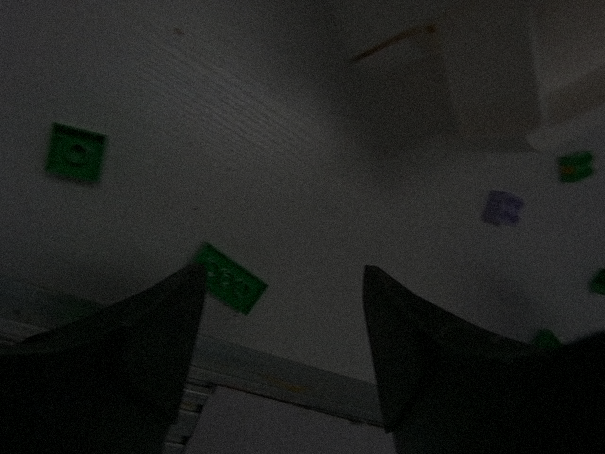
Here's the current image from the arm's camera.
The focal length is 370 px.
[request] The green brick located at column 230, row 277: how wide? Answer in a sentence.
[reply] A grasp on the green brick located at column 230, row 277 requires a jaw opening of about 3.2cm.
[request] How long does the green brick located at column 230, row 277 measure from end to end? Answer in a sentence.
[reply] End to end, the green brick located at column 230, row 277 spans about 6.5cm.
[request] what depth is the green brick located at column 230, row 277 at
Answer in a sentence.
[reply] The estimated depth of the green brick located at column 230, row 277 from the camera is 30.4cm.
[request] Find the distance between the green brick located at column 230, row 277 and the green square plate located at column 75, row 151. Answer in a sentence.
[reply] From the green brick located at column 230, row 277 to the green square plate located at column 75, row 151 it is 14.3cm.
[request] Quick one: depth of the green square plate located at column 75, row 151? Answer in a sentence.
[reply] The depth of the green square plate located at column 75, row 151 is 23.9cm.
